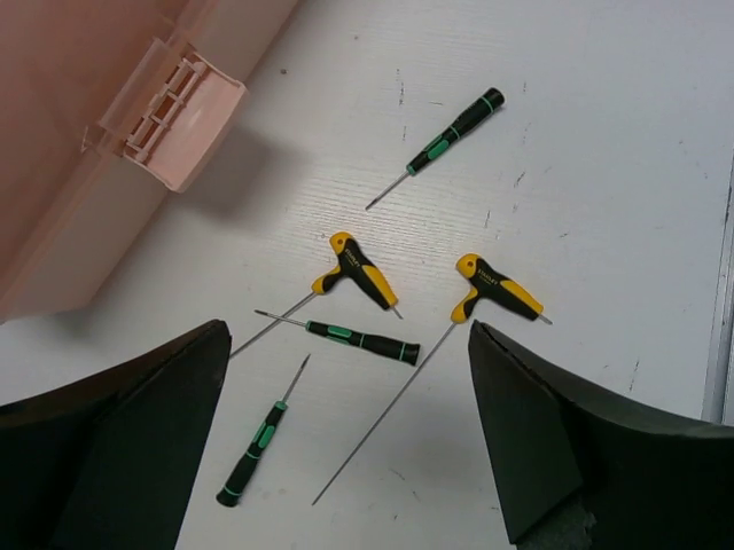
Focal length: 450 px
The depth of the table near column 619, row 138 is 37.4 cm.
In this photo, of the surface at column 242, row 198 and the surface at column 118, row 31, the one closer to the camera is the surface at column 118, row 31.
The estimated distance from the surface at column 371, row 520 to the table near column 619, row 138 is 38.7 cm.
